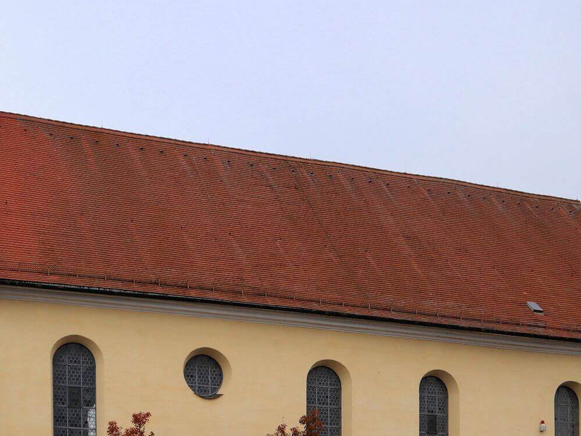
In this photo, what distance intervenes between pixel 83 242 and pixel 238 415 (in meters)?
5.59

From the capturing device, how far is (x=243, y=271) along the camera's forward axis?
3071 cm

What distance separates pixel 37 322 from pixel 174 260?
156 inches

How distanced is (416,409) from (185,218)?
784 cm

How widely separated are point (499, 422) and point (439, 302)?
143 inches

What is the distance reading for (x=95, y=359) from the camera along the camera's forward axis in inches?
1115

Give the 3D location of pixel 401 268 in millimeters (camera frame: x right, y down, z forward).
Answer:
(3092, 1393, 33722)

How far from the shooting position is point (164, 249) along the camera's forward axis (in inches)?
1196

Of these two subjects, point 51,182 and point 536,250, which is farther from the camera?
point 536,250

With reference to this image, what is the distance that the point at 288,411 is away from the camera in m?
29.9

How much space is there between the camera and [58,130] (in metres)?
33.2

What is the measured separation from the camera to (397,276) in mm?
33252

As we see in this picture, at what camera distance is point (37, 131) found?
32848 millimetres

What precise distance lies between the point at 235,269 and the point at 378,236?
228 inches

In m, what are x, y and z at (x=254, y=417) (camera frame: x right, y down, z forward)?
(-0.89, 4.84, 29.41)

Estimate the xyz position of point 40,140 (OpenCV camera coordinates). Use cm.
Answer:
(-659, -204, 3252)

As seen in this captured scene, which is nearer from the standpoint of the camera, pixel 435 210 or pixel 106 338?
pixel 106 338

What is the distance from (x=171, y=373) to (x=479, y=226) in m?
12.7

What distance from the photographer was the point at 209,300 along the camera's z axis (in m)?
29.1

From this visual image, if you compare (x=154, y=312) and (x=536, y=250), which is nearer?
(x=154, y=312)

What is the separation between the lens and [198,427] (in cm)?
2878
